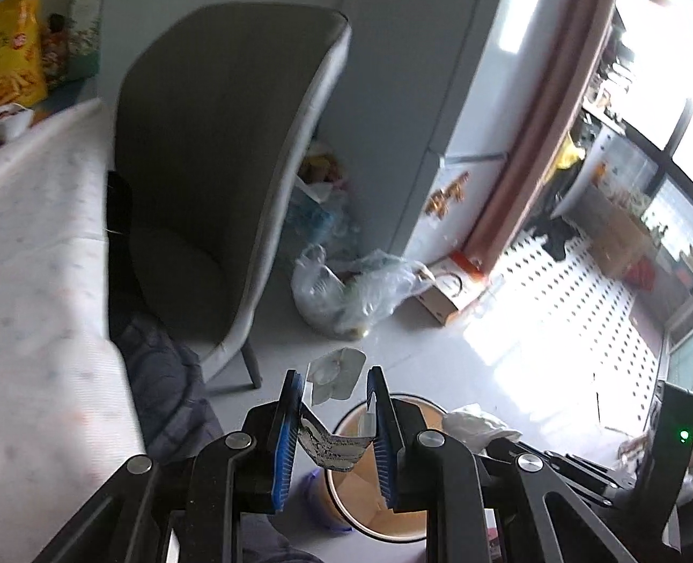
Prompt: Distance of the spot at pixel (166, 514) from the lens?
Response: Roughly 56 millimeters

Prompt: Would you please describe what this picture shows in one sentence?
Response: A black and blue robotic gripper holds a crumpled, shiny piece of material above a round bin, with a grey chair, a covered table and a plastic bag on the floor nearby.

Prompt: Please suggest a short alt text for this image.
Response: Gripper holding shiny scrap over a bin

Prompt: the depth at the grey chair near (220, 167)?
Response: Roughly 454 millimeters

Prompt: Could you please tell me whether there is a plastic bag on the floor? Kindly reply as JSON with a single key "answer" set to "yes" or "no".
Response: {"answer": "yes"}

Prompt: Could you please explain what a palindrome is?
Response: A palindrome is a word or phrase that reads the same forwards and backwards, such as "level".

